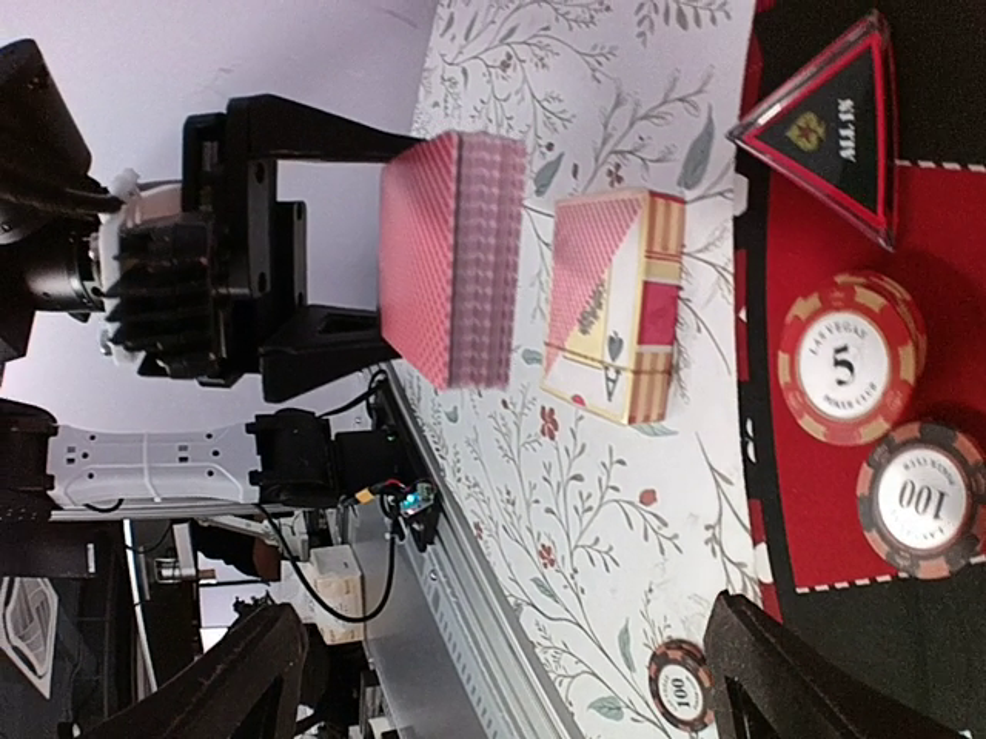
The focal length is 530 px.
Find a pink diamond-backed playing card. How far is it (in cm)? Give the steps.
Pixel: (453, 188)
Opposite edges: (447, 387), (454, 133)
Apparent size = √((454 - 447)² + (387 - 133)²) = 254 px
Physical size ≈ 5.9 cm
Distance from the camera = focal length × physical size / apparent size = 530 × 5.9 / 254 = 12.3 cm
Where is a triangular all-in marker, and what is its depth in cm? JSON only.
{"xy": [823, 130], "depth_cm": 12.5}
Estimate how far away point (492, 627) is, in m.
0.350
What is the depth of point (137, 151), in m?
0.443
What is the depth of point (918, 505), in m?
0.100
